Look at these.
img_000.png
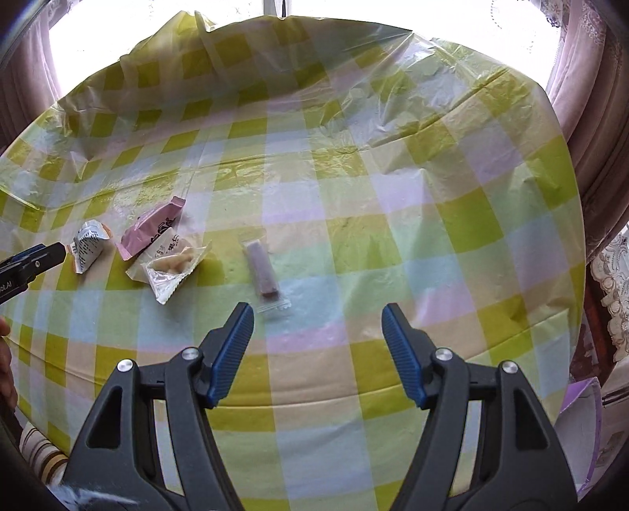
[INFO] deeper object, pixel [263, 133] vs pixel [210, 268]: Pixel [263, 133]
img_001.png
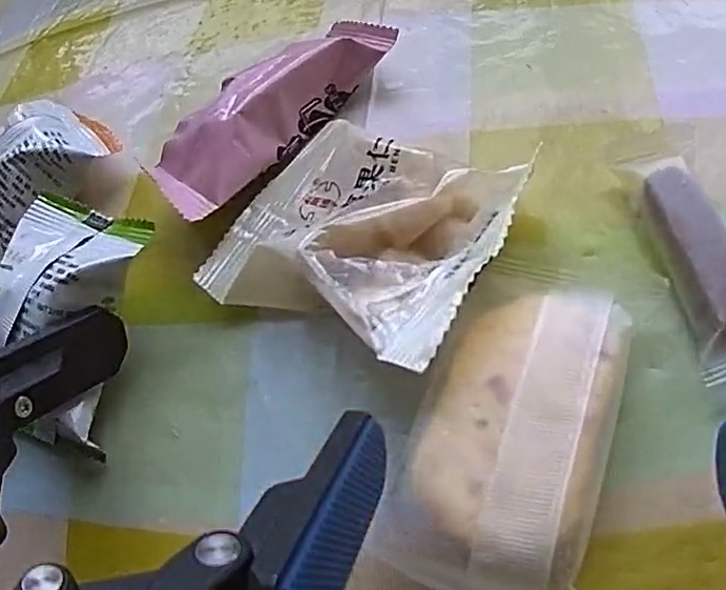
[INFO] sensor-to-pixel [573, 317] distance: 12.7 cm
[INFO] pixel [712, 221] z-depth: 13.3 cm
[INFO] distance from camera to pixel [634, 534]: 12.0 cm
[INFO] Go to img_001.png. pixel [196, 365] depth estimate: 16.8 cm
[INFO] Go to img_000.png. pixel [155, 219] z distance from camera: 19.2 cm
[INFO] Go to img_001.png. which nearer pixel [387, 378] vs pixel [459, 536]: Pixel [459, 536]
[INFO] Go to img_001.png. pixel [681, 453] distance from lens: 12.4 cm
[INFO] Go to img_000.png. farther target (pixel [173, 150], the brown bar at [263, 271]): Pixel [173, 150]
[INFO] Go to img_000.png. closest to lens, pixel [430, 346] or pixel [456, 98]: Pixel [430, 346]
